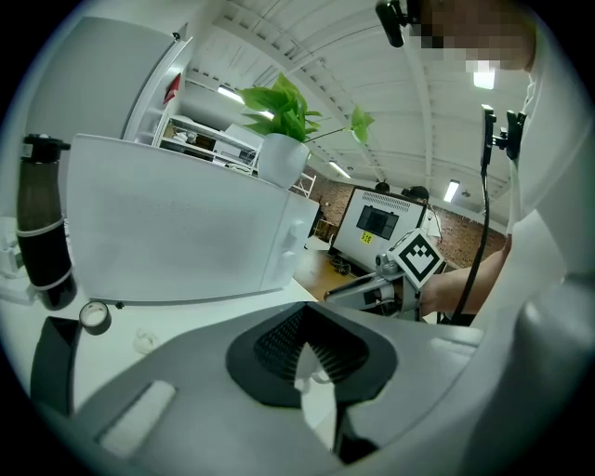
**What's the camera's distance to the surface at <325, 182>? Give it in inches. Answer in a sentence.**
Along the camera's viewing axis, the surface at <325, 182> is 174.1 in out.

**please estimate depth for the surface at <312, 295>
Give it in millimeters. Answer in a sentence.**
The surface at <312, 295> lies at roughly 448 mm from the camera.

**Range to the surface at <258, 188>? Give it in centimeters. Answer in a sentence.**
The distance between the lens and the surface at <258, 188> is 22.2 cm.

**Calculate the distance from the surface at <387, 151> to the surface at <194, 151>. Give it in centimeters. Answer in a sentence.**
The segment joining the surface at <387, 151> and the surface at <194, 151> has a length of 425.5 cm.

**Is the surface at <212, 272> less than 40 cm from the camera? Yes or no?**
yes

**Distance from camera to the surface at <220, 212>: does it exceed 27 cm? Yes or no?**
no

